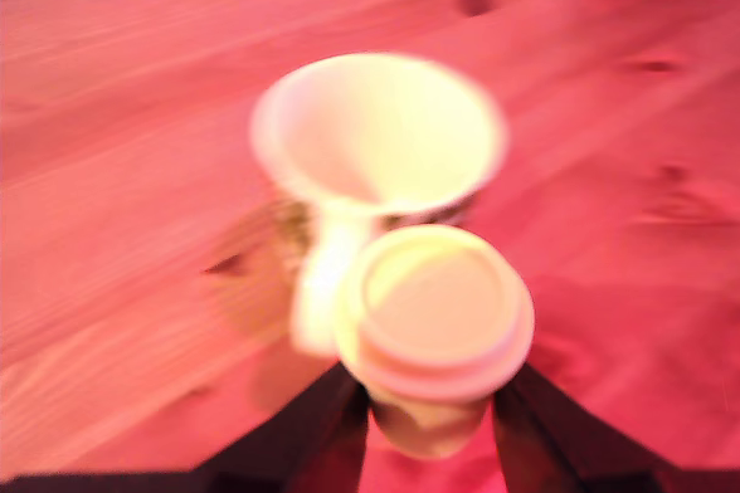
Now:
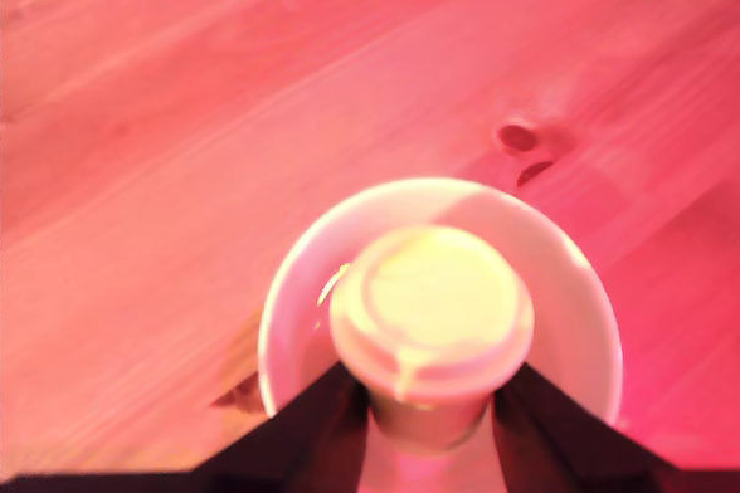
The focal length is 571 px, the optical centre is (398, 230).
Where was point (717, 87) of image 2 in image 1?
[588, 100]
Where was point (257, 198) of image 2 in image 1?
[246, 149]
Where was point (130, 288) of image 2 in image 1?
[142, 198]
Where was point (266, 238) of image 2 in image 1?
[251, 172]
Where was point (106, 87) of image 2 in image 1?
[137, 83]
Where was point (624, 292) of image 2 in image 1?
[526, 213]
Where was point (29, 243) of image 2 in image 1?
[66, 169]
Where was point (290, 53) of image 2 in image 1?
[276, 70]
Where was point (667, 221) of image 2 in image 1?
[556, 173]
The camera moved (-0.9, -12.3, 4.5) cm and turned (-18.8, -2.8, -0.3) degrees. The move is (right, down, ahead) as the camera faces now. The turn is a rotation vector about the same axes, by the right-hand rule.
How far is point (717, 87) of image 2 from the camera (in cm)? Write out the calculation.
Same point in image 1: (588, 100)
Lens distortion: small
With the camera's turn undone = (588, 100) rotated by (18.8, 2.8, 0.3) degrees = (652, -125)
Parallax in y = -125 - 87 = -212 px
Pixels from centre = -125 - 230 = -355 px
Depth = (focal length * move down - pixels from centre * move ahead) / parallax = (571 * (-12.3) - (-355) * 4.5) / (-212) = (-7023.3 - (-1597.5)) / (-212) = -5425.8 / (-212) = 25.6 cm
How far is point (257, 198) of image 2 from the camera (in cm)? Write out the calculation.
Same point in image 1: (246, 149)
Lens distortion: small
With the camera's turn undone = (246, 149) rotated by (18.8, 2.8, 0.3) degrees = (262, -58)
Parallax in y = -58 - 198 = -256 px
Pixels from centre = -58 - 230 = -288 px
Depth = (focal length * move down - pixels from centre * move ahead) / parallax = (571 * (-12.3) - (-288) * 4.5) / (-256) = (-7023.3 - (-1296)) / (-256) = -5727.3 / (-256) = 22.4 cm
